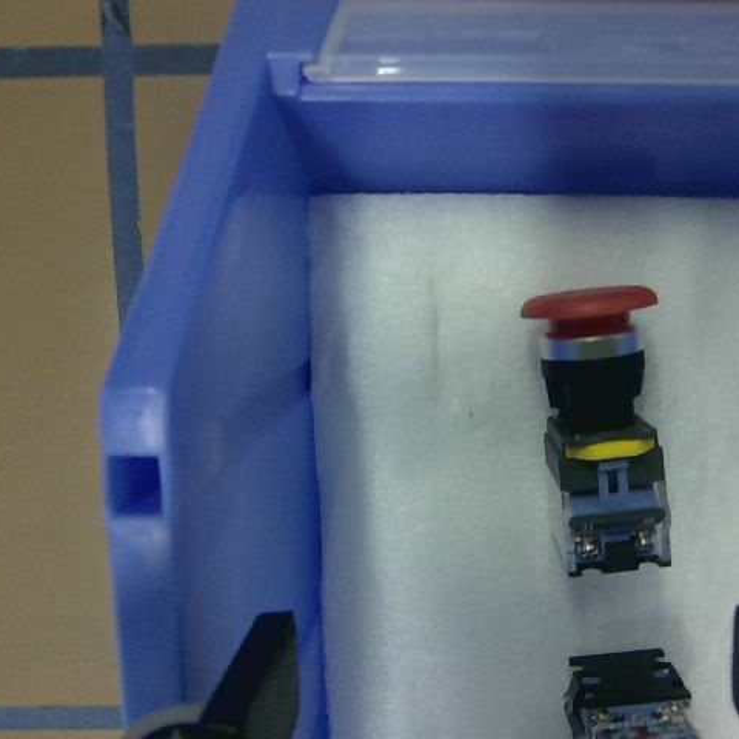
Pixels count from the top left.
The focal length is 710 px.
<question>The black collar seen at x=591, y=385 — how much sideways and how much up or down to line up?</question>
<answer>2.5 cm right; 4.9 cm up</answer>
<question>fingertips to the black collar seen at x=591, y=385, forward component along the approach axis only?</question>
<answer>about 4.3 cm</answer>
